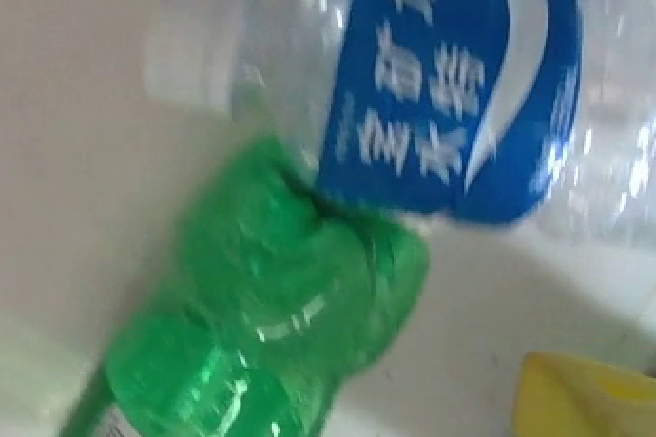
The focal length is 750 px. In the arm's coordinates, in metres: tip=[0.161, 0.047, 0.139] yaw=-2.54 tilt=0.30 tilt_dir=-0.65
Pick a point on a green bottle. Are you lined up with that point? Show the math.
Green bottle: at (288, 291)
Spot straight below the gripper: (286, 204)
Gap right in the image ≈ 0.001 m
Gap up in the image ≈ -0.019 m
Image right, in the arm's axes = (cos(yaw), sin(yaw)) = (cos(-2.54), sin(-2.54)) = (-0.824, -0.566)
Image up, in the arm's axes = (-sin(yaw), cos(yaw)) = (0.566, -0.824)
Move = gap right · image right + gap up · image up = 0.001 · (-0.824, -0.566) + (-0.019) · (0.566, -0.824) = (-0.012, 0.015) m
Target = tip + move = (0.161, 0.047) + (-0.012, 0.015) = (0.149, 0.062) m
Distance to move = √((-0.012)² + 0.015²) = 0.019 m
Lined up (within 0.02 m)? 0.019 < 0.02, so yes
